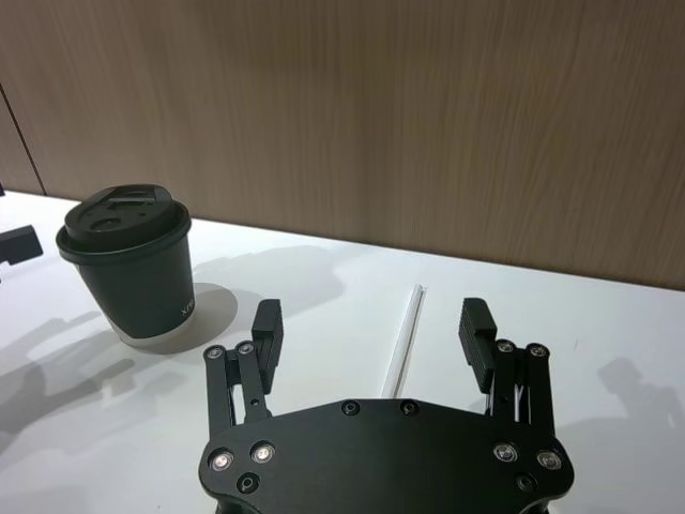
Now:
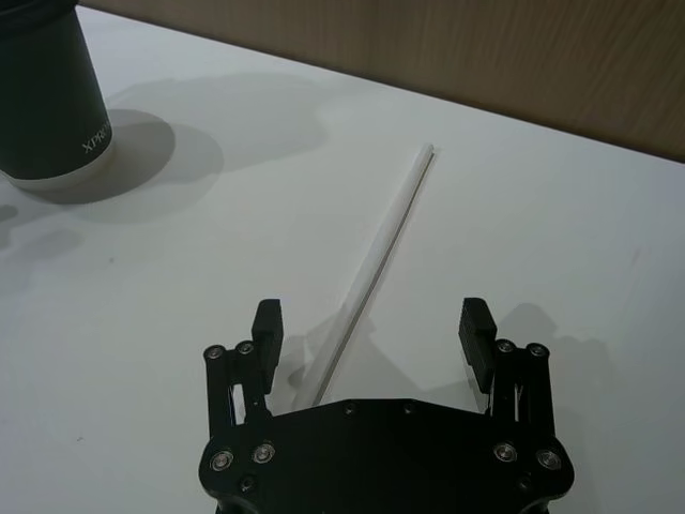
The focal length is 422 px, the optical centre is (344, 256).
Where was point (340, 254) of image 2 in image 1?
[369, 368]
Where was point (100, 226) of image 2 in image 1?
[194, 367]
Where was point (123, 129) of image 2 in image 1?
[197, 296]
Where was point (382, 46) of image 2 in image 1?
[374, 221]
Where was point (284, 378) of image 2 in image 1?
hidden
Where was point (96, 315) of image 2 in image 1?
[203, 430]
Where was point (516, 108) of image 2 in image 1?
[474, 253]
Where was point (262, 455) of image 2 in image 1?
on the gripper
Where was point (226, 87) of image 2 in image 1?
[265, 259]
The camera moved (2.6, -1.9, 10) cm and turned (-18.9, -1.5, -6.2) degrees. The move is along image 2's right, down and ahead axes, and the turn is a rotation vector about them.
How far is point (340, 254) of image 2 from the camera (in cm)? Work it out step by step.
Same point in image 1: (369, 368)
Lens distortion: small
Without the rotation = (369, 368) rotated by (18.9, 1.5, 6.2) degrees = (375, 229)
Parallax in x = 375 - 340 = 35 px
Pixels from centre = 375 - 344 = 31 px
Depth = (focal length * move right - pixels from centre * move ahead) / parallax = (422 * 2.6 - 31 * 10) / 35 = (1097.2 - 310) / 35 = 787.2 / 35 = 22.5 cm
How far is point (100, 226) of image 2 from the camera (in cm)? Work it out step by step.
Same point in image 1: (194, 367)
Lens distortion: small
Without the rotation = (194, 367) rotated by (18.9, 1.5, 6.2) degrees = (207, 210)
Parallax in x = 207 - 100 = 107 px
Pixels from centre = 207 - 344 = -137 px
Depth = (focal length * move right - pixels from centre * move ahead) / parallax = (422 * 2.6 - (-137) * 10) / 107 = (1097.2 - (-1370)) / 107 = 2467.2 / 107 = 23.1 cm
